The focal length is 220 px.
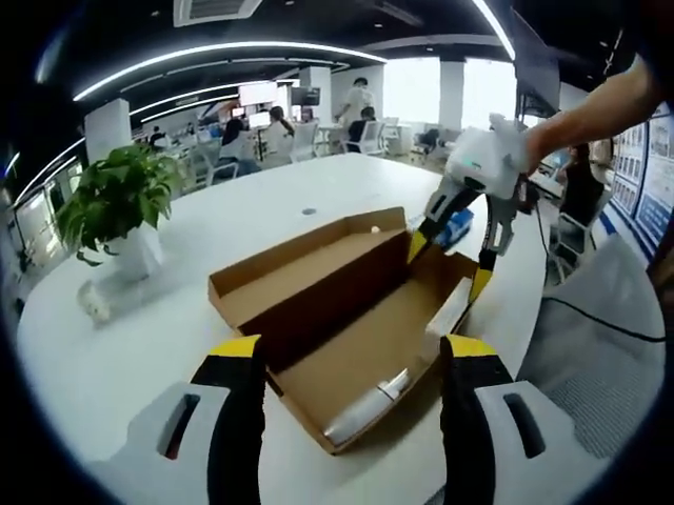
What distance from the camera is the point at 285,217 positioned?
0.589 meters

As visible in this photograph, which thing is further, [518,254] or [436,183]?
[436,183]

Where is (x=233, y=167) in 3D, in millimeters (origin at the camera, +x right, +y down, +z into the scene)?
(-1304, -885, 2232)

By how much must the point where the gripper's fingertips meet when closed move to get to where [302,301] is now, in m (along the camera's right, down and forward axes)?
(-0.048, 0.015, 0.125)

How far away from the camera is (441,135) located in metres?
4.242

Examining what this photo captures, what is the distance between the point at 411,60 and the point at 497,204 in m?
6.229

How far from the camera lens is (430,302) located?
1.092ft

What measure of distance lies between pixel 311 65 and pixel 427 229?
7164 mm

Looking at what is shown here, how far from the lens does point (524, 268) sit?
39.1 cm

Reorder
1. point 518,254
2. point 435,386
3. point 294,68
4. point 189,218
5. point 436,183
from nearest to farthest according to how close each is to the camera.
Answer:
point 435,386 < point 518,254 < point 189,218 < point 436,183 < point 294,68

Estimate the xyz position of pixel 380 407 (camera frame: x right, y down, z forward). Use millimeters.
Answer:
(35, 167, 182)

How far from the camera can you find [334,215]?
596 millimetres

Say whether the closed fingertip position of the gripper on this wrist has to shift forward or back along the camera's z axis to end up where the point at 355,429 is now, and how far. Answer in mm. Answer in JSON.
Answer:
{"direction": "forward", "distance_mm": 38}

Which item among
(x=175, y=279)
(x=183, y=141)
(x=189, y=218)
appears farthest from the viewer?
(x=183, y=141)

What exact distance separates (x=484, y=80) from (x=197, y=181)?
5563 mm

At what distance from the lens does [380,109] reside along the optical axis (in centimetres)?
528.2

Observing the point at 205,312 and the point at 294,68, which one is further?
the point at 294,68

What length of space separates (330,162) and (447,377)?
1.150 meters

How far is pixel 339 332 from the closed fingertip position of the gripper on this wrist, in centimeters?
18.4

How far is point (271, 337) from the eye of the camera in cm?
22.9

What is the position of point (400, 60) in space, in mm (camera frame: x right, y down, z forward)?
(1414, -4829, 4252)

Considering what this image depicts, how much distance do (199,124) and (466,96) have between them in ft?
23.022

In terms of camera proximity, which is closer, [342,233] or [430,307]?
[430,307]

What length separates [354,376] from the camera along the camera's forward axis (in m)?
0.238

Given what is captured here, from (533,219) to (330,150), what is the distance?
12.074 ft

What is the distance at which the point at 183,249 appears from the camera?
0.463 metres

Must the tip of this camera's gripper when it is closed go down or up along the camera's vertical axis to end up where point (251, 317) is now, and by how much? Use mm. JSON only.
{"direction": "down", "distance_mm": 26}
